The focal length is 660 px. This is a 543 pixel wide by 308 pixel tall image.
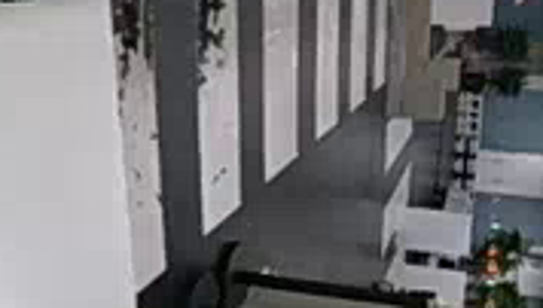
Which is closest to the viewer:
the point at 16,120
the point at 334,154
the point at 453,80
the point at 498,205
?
the point at 16,120

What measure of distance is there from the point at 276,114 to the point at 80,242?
286.3cm

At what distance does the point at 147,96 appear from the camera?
2205mm

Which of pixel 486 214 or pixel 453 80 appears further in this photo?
pixel 486 214

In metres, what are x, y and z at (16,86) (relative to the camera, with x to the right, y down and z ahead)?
(-0.202, -0.053, 0.526)

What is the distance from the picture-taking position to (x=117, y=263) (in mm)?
681

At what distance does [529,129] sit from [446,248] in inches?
314.66

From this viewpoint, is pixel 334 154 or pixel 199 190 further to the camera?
pixel 334 154

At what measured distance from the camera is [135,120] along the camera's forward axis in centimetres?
214.6

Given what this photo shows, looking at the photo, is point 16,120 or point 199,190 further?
point 199,190

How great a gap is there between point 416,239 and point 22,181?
7562 millimetres

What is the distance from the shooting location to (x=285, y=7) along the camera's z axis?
345.6 cm

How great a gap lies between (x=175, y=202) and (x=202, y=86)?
47.7 cm

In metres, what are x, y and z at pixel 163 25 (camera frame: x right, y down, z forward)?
(-0.369, -0.436, 2.272)

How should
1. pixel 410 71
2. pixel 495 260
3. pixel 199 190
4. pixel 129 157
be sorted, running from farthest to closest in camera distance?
pixel 495 260 → pixel 410 71 → pixel 199 190 → pixel 129 157

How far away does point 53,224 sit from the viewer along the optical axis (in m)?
0.577

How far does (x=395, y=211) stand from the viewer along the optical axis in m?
7.569

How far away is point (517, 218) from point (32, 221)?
15566 millimetres

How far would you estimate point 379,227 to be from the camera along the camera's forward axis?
277.34 inches

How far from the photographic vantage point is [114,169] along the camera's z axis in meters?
0.664

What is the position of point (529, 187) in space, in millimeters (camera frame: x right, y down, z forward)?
(5765, 757, 14766)

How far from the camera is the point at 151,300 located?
2348 millimetres

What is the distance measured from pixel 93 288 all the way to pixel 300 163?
3361 mm
